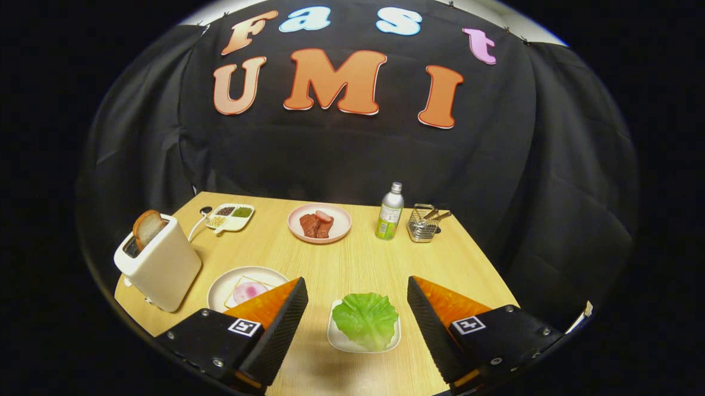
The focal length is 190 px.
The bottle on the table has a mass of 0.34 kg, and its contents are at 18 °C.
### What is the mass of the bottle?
0.34 kg

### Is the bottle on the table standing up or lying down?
The bottle is standing upright.

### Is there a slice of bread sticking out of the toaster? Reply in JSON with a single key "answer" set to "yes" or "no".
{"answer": "yes"}

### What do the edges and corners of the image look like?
The corners are black and the view is curved, as from a fisheye lens.

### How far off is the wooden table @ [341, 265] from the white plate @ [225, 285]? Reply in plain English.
Estimated: 30.6 cm.

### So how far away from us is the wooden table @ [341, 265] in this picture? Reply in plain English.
That's 48.4 cm.

